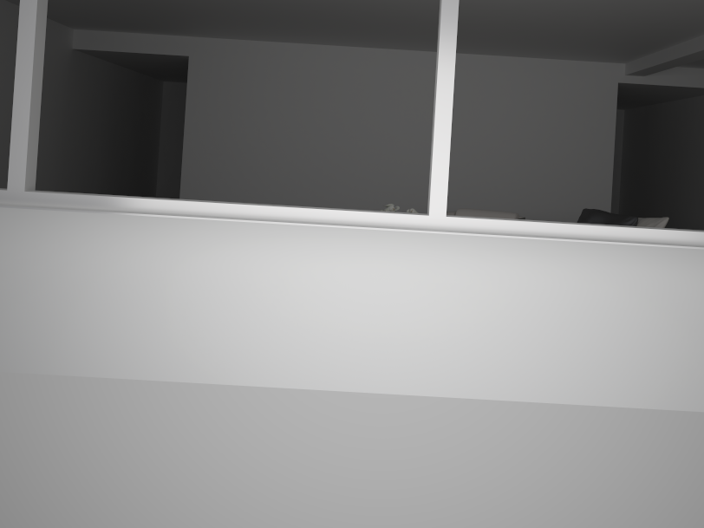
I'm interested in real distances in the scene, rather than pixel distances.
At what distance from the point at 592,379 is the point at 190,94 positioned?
21.6ft

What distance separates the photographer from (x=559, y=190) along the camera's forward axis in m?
9.13

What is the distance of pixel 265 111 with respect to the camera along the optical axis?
909 cm

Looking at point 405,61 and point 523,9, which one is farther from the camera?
point 405,61

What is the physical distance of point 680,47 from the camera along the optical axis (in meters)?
7.26

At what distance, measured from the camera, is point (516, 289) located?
3890 mm

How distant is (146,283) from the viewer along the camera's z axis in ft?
12.9

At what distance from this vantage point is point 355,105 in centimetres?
905

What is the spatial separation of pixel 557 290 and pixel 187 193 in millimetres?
6234

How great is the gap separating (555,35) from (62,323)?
5.43 meters

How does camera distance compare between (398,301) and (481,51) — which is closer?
(398,301)

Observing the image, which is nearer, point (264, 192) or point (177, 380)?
point (177, 380)

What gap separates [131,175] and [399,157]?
189 inches

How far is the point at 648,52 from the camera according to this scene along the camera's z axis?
7.93 m

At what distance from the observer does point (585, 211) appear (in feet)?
23.4

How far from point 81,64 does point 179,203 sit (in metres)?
6.74

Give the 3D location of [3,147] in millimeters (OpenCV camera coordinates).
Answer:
(-3485, -1162, 7699)

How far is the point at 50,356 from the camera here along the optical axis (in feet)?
13.1

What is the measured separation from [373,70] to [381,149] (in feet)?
3.15

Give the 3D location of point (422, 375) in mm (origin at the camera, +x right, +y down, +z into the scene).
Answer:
(358, 557, 3965)

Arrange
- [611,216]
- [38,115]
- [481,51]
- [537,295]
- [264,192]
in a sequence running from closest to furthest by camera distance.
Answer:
[38,115]
[537,295]
[611,216]
[481,51]
[264,192]

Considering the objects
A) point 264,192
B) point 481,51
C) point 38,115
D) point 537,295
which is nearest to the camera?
point 38,115

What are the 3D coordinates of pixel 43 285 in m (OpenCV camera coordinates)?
(-1.54, 0.10, 3.95)
